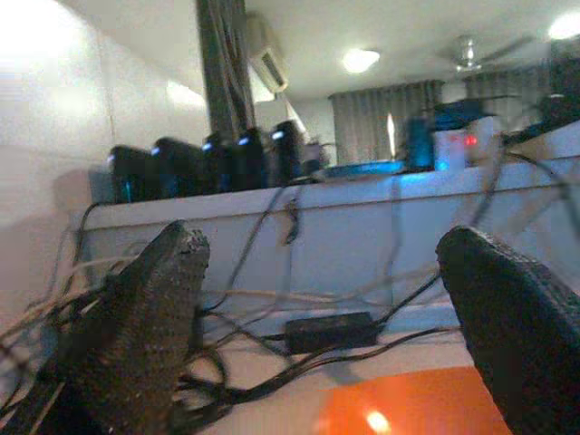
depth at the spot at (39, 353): 20.9in
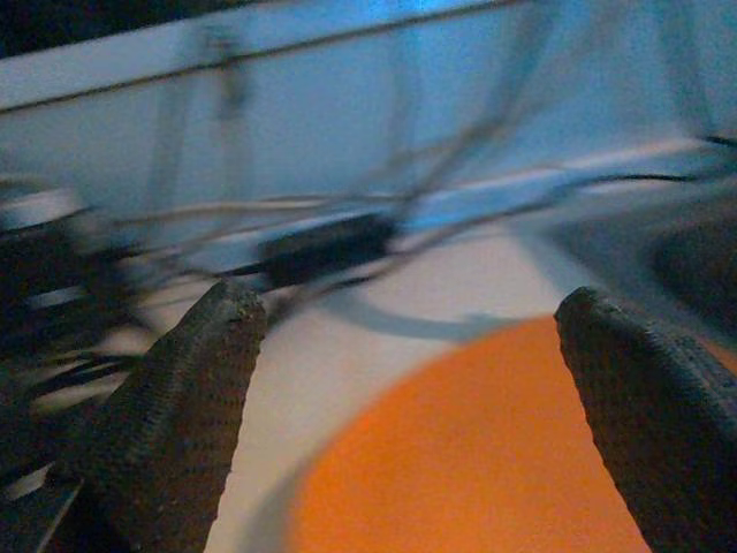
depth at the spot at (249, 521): 9.2in
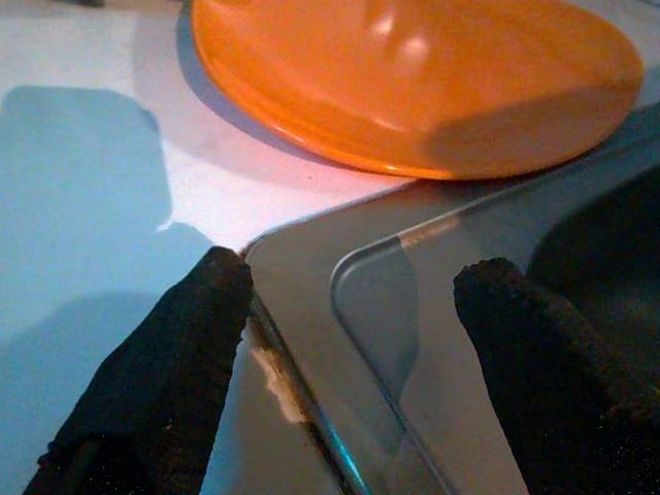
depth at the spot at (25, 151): 6.3in
